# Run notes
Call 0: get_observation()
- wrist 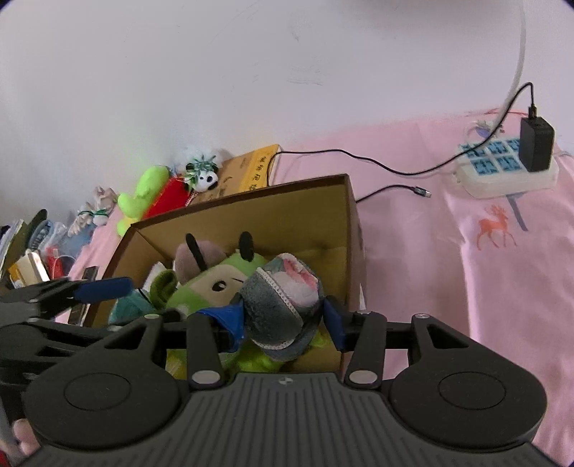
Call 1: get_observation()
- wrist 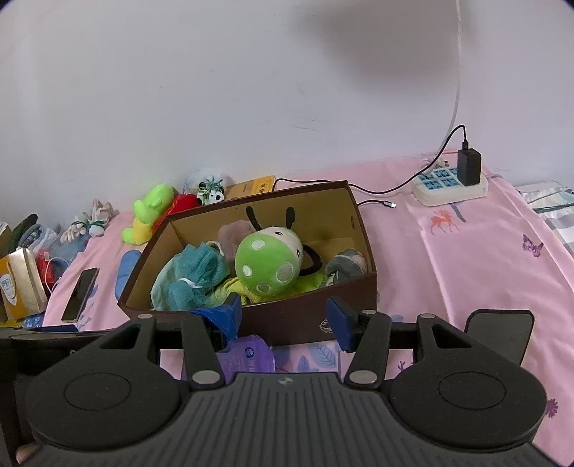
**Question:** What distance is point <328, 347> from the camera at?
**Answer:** about 308 millimeters

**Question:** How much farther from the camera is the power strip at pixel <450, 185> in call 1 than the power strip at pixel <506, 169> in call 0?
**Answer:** 199 millimeters

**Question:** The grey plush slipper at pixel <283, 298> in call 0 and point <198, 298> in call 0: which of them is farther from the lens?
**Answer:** point <198, 298> in call 0

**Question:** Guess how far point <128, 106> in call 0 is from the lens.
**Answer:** about 486 millimeters

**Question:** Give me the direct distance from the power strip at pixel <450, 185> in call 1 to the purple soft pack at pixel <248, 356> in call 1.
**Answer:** about 475 millimeters

